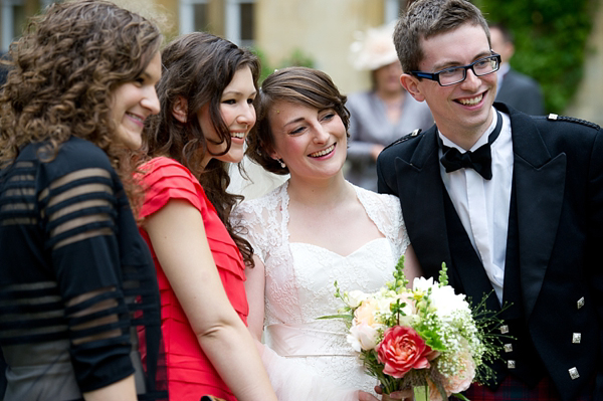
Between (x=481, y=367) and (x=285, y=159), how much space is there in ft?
4.31

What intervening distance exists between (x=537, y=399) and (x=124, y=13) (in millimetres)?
2289

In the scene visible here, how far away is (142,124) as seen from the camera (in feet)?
6.82

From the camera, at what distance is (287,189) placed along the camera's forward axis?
3527 mm

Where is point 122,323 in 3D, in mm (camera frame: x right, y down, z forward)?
(-474, 324, 1843)

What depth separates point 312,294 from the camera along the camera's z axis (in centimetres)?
321

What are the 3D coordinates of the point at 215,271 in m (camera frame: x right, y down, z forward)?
(-0.29, 0.24, 2.31)

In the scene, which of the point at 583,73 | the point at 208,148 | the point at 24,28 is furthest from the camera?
the point at 583,73

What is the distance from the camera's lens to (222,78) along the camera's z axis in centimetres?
278

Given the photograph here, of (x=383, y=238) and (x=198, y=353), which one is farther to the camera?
(x=383, y=238)

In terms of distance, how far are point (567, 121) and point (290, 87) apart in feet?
4.11

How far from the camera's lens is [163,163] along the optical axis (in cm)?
243

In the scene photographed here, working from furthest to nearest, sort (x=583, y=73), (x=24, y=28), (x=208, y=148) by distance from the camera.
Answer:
(x=583, y=73), (x=208, y=148), (x=24, y=28)

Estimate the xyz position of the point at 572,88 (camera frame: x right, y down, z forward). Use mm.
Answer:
(3562, -1467, 9164)

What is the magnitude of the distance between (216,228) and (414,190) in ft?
3.59

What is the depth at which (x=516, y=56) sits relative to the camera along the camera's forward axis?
929 cm

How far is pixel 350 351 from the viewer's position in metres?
3.15

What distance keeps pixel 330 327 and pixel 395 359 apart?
74 centimetres

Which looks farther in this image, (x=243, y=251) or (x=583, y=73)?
(x=583, y=73)

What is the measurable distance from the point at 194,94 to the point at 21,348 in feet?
4.10

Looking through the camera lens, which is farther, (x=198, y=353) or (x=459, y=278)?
(x=459, y=278)

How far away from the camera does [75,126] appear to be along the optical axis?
1877mm

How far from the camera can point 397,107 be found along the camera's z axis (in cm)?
655
